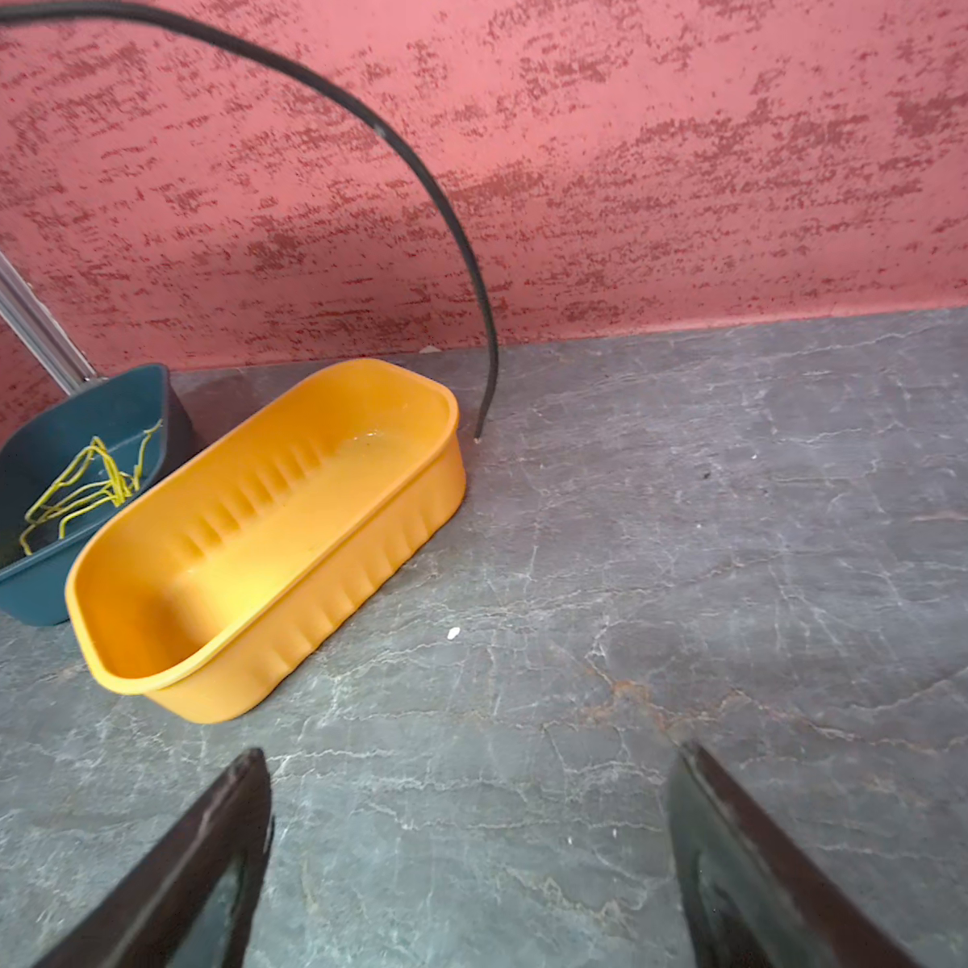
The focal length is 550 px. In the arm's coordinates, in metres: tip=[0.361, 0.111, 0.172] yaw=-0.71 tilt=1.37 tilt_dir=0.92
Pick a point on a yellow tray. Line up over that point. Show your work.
Yellow tray: pixel (214, 582)
Where the gripper would land: below the picture
Gap right in the picture ≈ -0.222 m
Gap up in the picture ≈ 0.215 m
Picture right, in the arm's axes = (cos(yaw), sin(yaw)) = (cos(-0.71), sin(-0.71)) = (0.758, -0.652)
Picture up, in the arm's axes = (-sin(yaw), cos(yaw)) = (0.652, 0.758)
Move = gap right * picture right + gap up * picture up = -0.222 * (0.758, -0.652) + 0.215 * (0.652, 0.758) = (-0.028, 0.308) m
Target = tip + move = (0.361, 0.111) + (-0.028, 0.308) = (0.333, 0.419) m
Length of the move = sqrt((-0.028)^2 + 0.308^2) = 0.309 m
Lined up before the move (within 0.02 m)? 0.309 >= 0.02, so no
